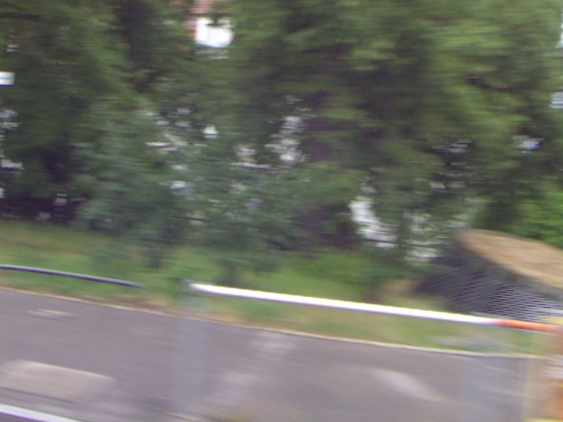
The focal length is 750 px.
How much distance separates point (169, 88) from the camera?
19.1 metres

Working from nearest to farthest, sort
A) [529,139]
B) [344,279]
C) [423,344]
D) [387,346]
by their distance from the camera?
1. [387,346]
2. [423,344]
3. [344,279]
4. [529,139]

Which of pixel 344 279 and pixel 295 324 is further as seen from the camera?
pixel 344 279

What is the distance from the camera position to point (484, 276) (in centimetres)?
1208

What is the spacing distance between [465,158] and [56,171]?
16296mm

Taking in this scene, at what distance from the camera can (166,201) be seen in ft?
34.9

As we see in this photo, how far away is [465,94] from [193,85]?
926cm

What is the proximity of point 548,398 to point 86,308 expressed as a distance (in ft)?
18.0

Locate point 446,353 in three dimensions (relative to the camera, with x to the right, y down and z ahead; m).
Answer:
(1.94, 1.63, 9.07)

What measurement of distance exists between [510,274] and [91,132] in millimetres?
8262

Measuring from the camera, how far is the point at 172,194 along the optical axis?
414 inches

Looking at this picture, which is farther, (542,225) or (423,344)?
(542,225)

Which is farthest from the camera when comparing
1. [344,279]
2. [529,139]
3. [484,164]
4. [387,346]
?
[529,139]

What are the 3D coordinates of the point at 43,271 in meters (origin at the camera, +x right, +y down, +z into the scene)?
(-3.35, 0.82, 10.31)

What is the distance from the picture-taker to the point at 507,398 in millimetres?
7247

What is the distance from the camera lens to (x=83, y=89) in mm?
15278

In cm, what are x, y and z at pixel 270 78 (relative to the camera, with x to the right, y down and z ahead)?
(-19, -203, 1219)

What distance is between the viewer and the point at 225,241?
9.75 m

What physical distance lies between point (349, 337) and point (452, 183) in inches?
552

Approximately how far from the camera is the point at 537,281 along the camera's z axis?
1185cm

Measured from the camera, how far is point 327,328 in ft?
30.7

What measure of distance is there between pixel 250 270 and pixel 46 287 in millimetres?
2710

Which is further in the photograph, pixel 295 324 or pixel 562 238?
pixel 562 238
